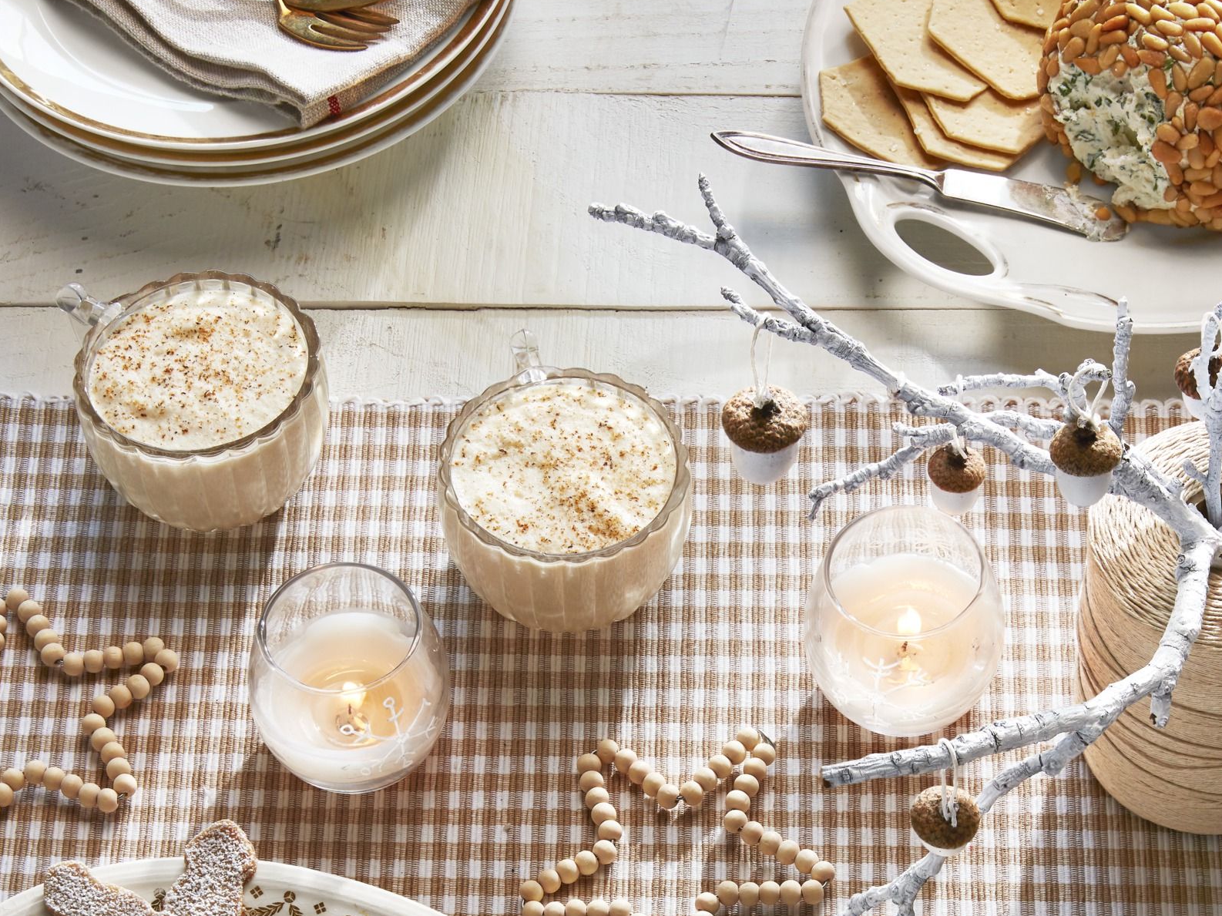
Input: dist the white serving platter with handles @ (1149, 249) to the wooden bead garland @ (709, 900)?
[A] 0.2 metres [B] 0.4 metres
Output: [B] 0.4 metres
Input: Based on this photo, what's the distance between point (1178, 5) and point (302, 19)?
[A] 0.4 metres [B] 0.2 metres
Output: [A] 0.4 metres
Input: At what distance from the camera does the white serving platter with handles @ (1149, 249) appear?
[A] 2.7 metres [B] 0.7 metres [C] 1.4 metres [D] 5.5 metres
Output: [C] 1.4 metres
